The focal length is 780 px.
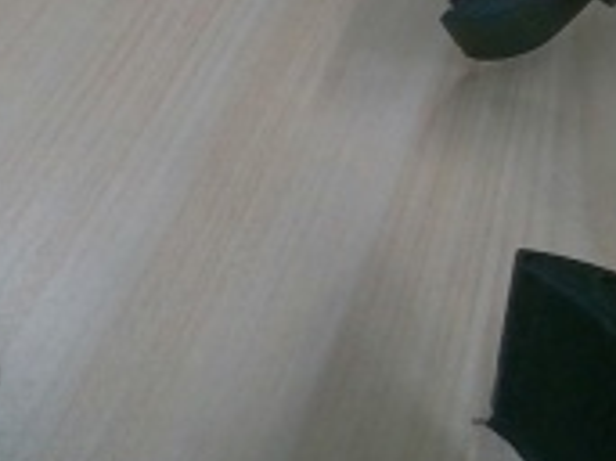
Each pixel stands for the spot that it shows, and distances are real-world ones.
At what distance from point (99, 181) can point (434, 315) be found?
2.17 inches

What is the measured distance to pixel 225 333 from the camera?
113mm

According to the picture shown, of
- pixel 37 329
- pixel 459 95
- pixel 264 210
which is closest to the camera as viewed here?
pixel 37 329

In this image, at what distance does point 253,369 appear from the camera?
0.112 metres

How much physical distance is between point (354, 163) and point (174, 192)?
3.1 centimetres

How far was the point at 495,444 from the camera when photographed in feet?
0.386

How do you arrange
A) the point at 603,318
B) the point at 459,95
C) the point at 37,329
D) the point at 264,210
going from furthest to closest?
the point at 459,95 > the point at 264,210 > the point at 37,329 > the point at 603,318

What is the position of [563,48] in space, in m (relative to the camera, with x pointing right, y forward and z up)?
(0.047, 0.163, 0.034)

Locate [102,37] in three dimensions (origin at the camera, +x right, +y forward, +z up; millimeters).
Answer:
(-36, 134, 34)

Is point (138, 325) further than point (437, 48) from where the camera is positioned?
No

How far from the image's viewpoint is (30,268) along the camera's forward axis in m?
0.109

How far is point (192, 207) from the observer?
0.122 metres

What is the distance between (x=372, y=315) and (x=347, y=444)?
21mm

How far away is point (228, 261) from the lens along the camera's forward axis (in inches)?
4.69

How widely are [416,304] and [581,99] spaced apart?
0.058 meters

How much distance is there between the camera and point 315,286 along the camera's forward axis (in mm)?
122

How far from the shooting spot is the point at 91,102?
126 millimetres

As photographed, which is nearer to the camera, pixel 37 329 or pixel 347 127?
pixel 37 329

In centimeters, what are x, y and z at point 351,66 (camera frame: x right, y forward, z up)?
(0.7, 14.6, 2.9)

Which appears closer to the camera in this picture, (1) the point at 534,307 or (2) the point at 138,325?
(1) the point at 534,307

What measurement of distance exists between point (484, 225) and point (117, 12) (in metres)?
0.073

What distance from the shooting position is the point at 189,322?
0.112 m

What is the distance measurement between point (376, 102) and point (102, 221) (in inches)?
2.15
